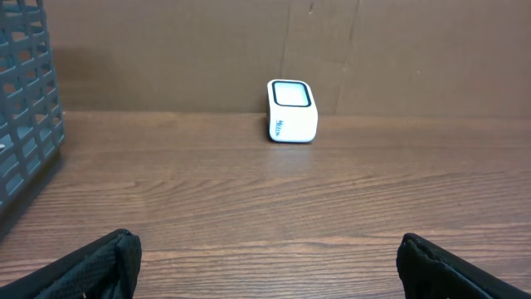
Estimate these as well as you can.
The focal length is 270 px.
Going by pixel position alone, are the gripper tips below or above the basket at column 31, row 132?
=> below
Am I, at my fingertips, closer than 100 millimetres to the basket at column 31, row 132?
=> no
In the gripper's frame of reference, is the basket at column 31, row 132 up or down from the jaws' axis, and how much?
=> down: 46 millimetres
